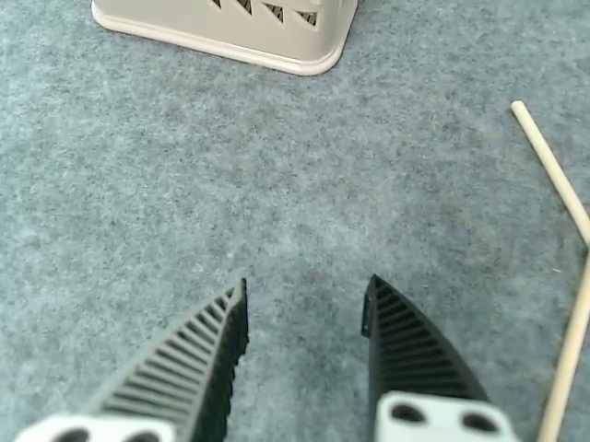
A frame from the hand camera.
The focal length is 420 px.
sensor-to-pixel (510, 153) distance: 206 mm
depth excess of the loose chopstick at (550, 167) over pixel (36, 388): 28 mm
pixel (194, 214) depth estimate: 199 mm
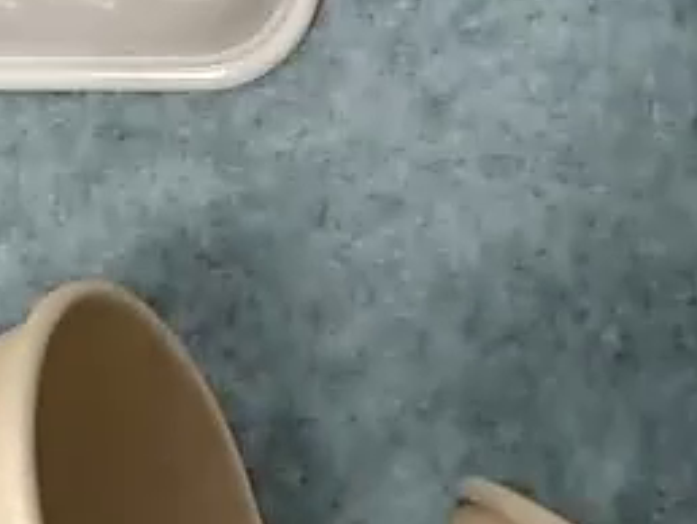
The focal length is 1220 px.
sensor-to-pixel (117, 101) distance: 220 mm
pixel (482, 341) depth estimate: 203 mm
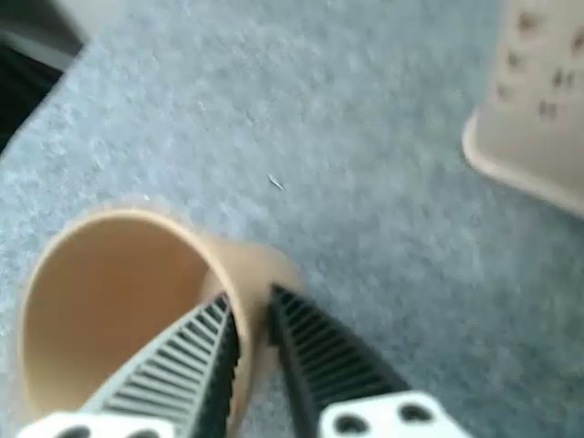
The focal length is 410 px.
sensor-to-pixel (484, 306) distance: 181 mm
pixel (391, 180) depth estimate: 211 mm
